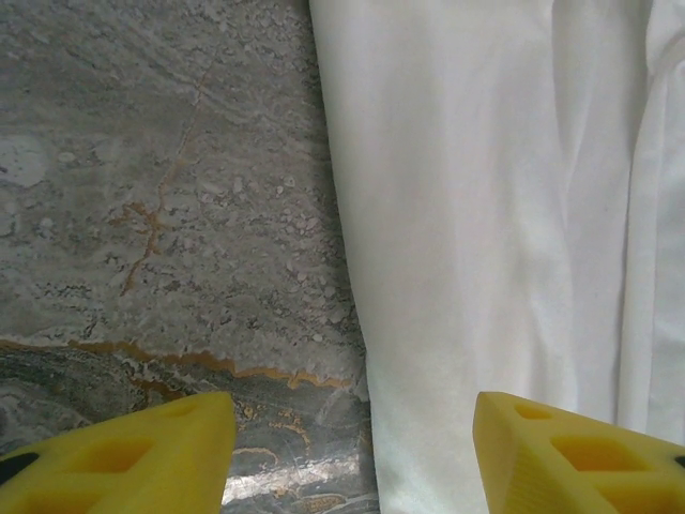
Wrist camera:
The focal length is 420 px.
<question>on the wrist cam picture how far up or down is the white t-shirt near x=482, y=214 from where the fingers aim
[A] 24 mm up [B] 24 mm down</question>
<answer>[A]</answer>
<question>Is the white t-shirt near x=482, y=214 sitting left or right of the fingertips?
[A] right [B] left</question>
<answer>[A]</answer>
<question>Give the along-axis distance from the fingertip plane to the white t-shirt near x=482, y=214.
[A] 137 mm [B] 66 mm</question>
<answer>[B]</answer>
